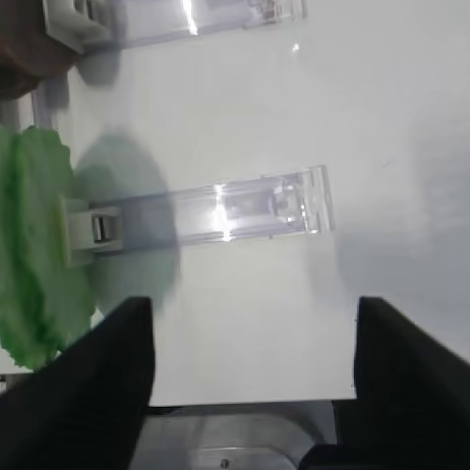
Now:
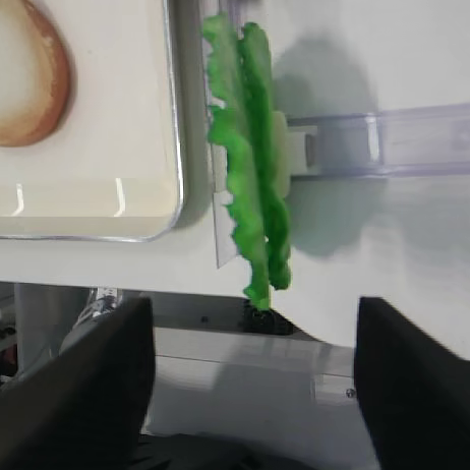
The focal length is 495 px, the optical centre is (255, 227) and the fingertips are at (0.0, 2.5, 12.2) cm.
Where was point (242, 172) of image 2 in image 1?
out of view
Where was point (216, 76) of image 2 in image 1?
out of view
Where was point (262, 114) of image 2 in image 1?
[18, 198]
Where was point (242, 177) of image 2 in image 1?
out of view
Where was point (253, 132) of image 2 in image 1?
[8, 213]
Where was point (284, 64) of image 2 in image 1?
[89, 157]
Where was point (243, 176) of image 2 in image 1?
out of view
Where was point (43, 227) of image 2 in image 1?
out of view
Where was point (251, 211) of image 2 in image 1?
out of view
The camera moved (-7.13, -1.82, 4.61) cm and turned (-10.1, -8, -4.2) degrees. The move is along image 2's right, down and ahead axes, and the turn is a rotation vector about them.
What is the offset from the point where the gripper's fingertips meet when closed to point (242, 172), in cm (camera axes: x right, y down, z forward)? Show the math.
Same point in image 1: out of view, so can't triangulate
Depth: about 15.5 cm
Right of the camera = (x - centre x) * depth / focal length = (242 - 255) * 15.5 / 495 = -0.4 cm
Down from the camera = (y - centre y) * depth / focal length = (172 - 227) * 15.5 / 495 = -1.7 cm
From the fingertips = (right, down, depth) - fingertips = (-0.4, -1.7, 15.5) - (0.0, 2.5, 12.2) = (-0.4, -4.2, 3.3) cm
Between the fingers? no
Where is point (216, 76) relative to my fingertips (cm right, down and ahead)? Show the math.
Same point in image 1: out of view, so can't triangulate
Depth: about 15.6 cm
Right of the camera = (x - centre x) * depth / focal length = (216 - 255) * 15.6 / 495 = -1.2 cm
Down from the camera = (y - centre y) * depth / focal length = (76 - 227) * 15.6 / 495 = -4.8 cm
From the fingertips = (right, down, depth) - fingertips = (-1.2, -4.8, 15.6) - (0.0, 2.5, 12.2) = (-1.2, -7.3, 3.4) cm
Between the fingers? no
